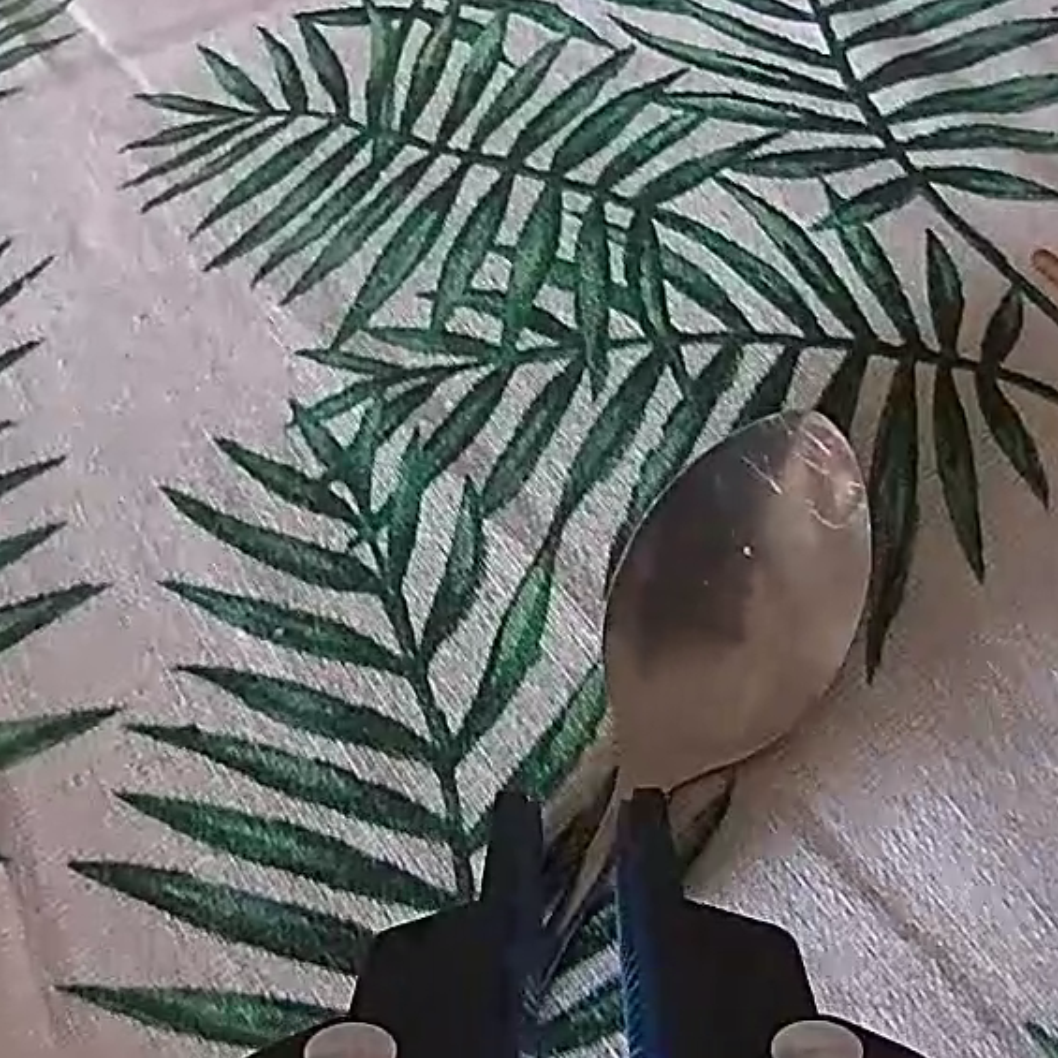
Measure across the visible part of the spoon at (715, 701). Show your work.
Physical size ≈ 2.5 cm
Endpoints: (603, 642), (782, 736)
Apparent size = √((782 - 603)² + (736 - 642)²) = 202 px
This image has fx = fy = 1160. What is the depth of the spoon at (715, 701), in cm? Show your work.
Distance = focal length × physical size / apparent size = 1160 × 2.5 / 202 = 14.4 cm
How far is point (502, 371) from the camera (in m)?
0.162
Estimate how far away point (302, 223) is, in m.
0.177
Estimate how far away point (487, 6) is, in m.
0.200
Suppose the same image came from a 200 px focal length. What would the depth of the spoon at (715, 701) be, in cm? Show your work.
Distance = focal length × physical size / apparent size = 200 × 2.5 / 202 = 2.5 cm
